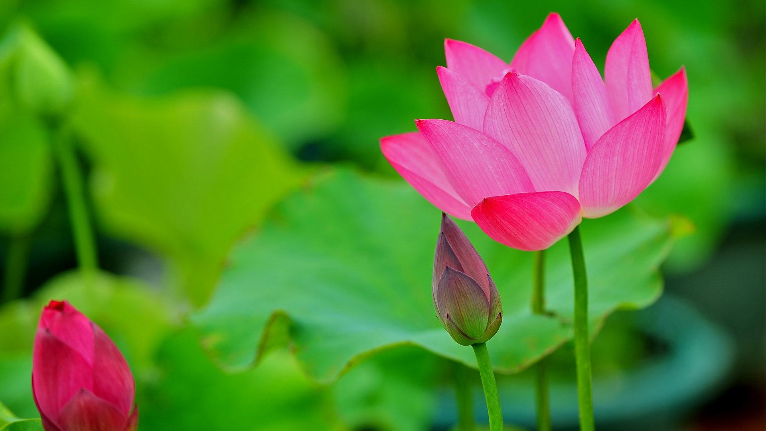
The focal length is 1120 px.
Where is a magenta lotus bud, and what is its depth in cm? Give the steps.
Pixel: (463, 288)
Edge pixels: (442, 213), (478, 342)
Apparent span = sqrt((478 - 442)**2 + (342 - 213)**2) = 134 px
True span ~ 7.1 cm
Depth = focal length * true span / apparent span = 1120 * 7.1 / 134 = 59.3 cm
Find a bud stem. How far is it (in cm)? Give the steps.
Pixel: (76, 204)
Edge pixels: (60, 124), (91, 283)
Apparent span = sqrt((91 - 60)**2 + (283 - 124)**2) = 162 px
True span ~ 15.5 cm
Depth = focal length * true span / apparent span = 1120 * 15.5 / 162 = 107.2 cm
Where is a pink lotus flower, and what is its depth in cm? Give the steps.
Pixel: (541, 136)
Edge pixels: (399, 172), (686, 97)
Apparent span = sqrt((686 - 399)**2 + (172 - 97)**2) = 297 px
True span ~ 16.3 cm
Depth = focal length * true span / apparent span = 1120 * 16.3 / 297 = 61.5 cm
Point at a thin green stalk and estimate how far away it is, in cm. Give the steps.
Pixel: (581, 333)
Edge pixels: (577, 227), (586, 430)
Apparent span = sqrt((586 - 577)**2 + (430 - 227)**2) = 203 px
True span ~ 11.6 cm
Depth = focal length * true span / apparent span = 1120 * 11.6 / 203 = 64.0 cm
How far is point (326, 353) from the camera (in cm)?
78.7
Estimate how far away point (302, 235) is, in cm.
97.2
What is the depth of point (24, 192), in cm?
142.6
